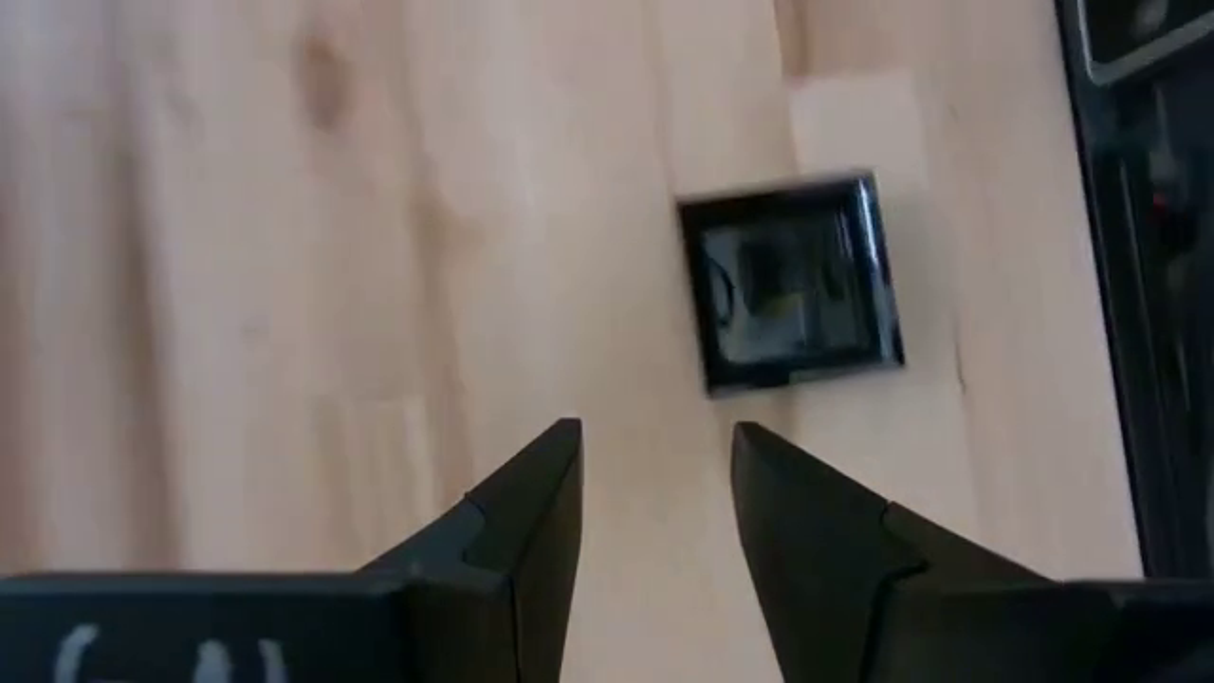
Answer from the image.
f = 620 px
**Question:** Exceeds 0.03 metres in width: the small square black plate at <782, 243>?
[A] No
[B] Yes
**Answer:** B

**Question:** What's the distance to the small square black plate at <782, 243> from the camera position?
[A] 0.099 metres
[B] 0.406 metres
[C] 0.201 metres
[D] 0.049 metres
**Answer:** C

